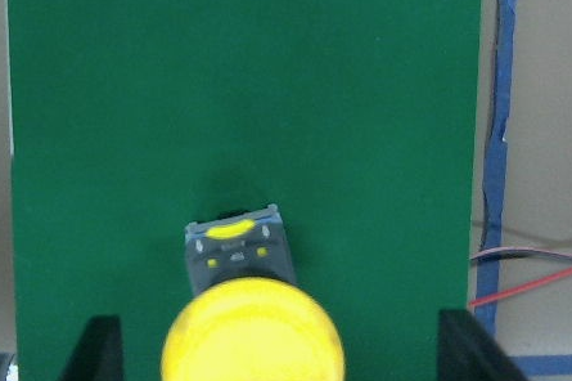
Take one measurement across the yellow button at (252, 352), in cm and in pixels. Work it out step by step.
True size ≈ 4.7 cm
Endpoints: (163, 352), (342, 352)
Size in the image = 342 - 163 = 179 px
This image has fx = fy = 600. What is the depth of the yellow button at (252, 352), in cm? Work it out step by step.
Distance = focal length × true size / size in the image = 600 × 4.7 / 179 = 15.8 cm
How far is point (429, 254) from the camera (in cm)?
19.7
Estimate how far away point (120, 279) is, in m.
0.197
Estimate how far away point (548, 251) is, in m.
0.271
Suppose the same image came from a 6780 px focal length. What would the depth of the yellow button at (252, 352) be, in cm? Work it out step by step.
Distance = focal length × true size / size in the image = 6780 × 4.7 / 179 = 178.0 cm
